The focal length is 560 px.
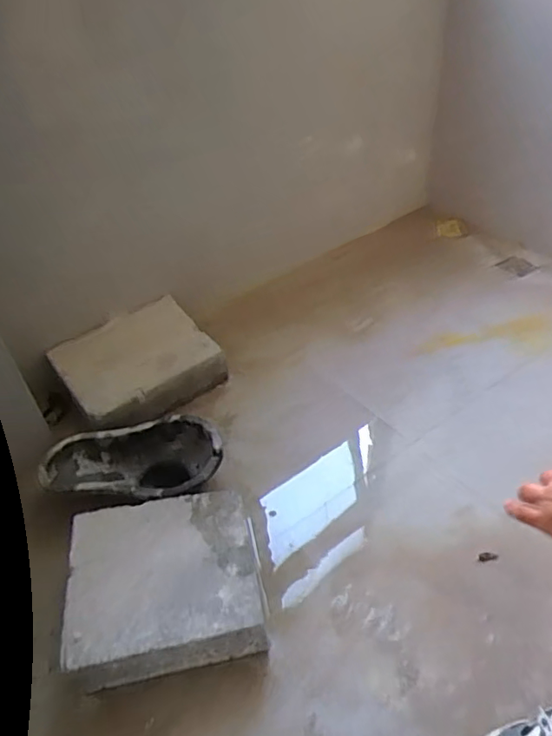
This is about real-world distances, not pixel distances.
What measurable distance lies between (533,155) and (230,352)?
125.4 centimetres

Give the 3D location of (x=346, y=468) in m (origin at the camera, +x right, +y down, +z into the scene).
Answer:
(0.146, 0.207, 1.148)

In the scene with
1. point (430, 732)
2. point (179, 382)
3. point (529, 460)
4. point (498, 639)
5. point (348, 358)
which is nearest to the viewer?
point (430, 732)

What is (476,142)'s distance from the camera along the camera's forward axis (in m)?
1.874

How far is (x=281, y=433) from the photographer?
1.254 metres

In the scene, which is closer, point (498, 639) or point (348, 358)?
point (498, 639)

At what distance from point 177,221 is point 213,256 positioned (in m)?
0.198

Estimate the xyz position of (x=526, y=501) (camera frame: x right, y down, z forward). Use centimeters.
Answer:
(25.0, 13.3, 55.6)

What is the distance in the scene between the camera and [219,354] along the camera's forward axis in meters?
1.345

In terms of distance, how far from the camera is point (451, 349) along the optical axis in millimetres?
1430

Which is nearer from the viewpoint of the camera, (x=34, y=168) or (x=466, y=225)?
(x=34, y=168)

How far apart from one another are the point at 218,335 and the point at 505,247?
0.972m

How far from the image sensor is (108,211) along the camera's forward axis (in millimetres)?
1592

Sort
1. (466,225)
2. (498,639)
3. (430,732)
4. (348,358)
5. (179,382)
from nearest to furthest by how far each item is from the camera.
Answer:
(430,732)
(498,639)
(179,382)
(348,358)
(466,225)

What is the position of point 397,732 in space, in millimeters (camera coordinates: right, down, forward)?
(169, 507, 774)

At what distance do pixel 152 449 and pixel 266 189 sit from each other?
0.929 meters

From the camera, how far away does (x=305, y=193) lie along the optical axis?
71.24 inches

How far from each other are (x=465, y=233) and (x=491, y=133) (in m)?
0.337

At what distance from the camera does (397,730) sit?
0.777m

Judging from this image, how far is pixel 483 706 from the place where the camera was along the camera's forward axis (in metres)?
0.802

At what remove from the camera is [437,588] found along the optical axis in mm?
948

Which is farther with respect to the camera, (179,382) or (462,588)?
(179,382)

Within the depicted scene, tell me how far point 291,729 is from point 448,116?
1784 mm
